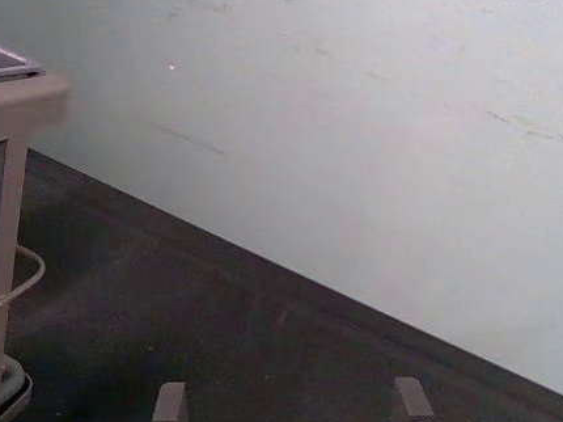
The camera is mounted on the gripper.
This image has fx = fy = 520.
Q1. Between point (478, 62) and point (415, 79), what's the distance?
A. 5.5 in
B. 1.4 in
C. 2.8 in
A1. C

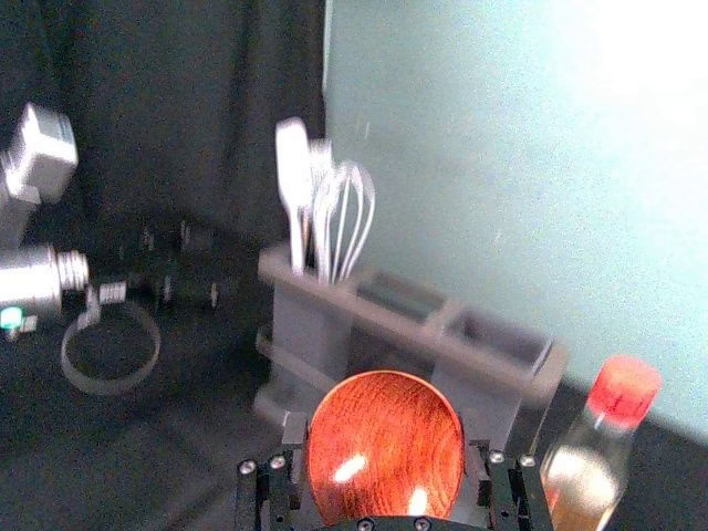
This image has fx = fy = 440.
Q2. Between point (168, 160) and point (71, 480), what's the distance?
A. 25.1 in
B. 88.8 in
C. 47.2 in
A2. A

